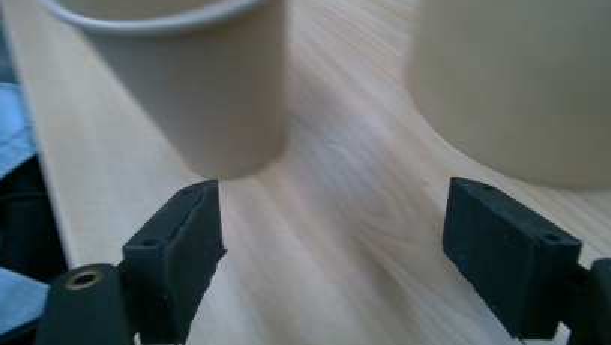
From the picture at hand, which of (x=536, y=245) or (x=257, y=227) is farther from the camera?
(x=257, y=227)

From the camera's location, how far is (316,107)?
0.172m

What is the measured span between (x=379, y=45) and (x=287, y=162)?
10.1 cm

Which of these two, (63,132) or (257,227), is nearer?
(257,227)

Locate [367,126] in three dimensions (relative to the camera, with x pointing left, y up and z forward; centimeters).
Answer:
(-3.1, 2.3, 16.3)

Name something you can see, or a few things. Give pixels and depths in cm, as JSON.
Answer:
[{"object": "cup", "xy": [206, 92], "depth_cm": 10.1}]

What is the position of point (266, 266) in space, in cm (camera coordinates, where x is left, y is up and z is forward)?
(1.5, -3.7, 12.7)

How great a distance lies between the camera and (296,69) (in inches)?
7.41

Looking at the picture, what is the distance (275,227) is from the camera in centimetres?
13.5

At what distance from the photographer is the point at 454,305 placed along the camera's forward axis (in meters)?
0.116

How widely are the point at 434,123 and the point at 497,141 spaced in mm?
30

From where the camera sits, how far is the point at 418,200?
0.140 meters

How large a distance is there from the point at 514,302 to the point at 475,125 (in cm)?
8.7

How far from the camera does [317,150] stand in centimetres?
15.6

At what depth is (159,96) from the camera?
0.330 feet

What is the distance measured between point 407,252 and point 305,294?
4.3 centimetres

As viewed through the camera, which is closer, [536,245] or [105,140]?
[536,245]

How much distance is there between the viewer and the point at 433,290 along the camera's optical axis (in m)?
0.119
